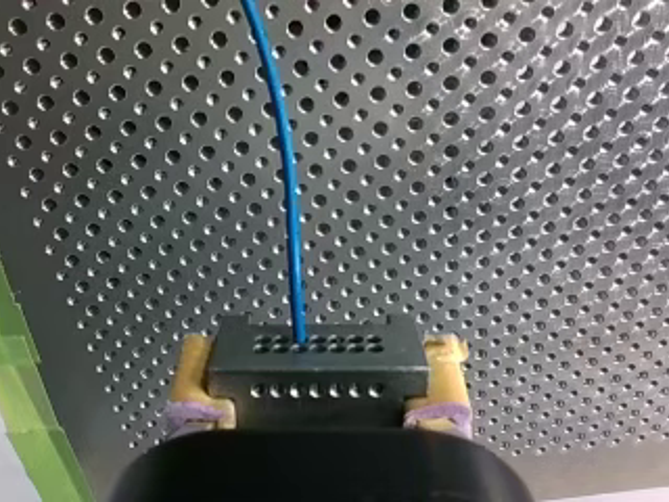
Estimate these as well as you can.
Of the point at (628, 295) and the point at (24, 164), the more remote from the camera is the point at (628, 295).
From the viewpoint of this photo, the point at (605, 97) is 14.2 inches away.
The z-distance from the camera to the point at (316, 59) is 13.3 inches.
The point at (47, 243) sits 15.2 inches from the camera.
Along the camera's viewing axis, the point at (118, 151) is 14.1 inches out.
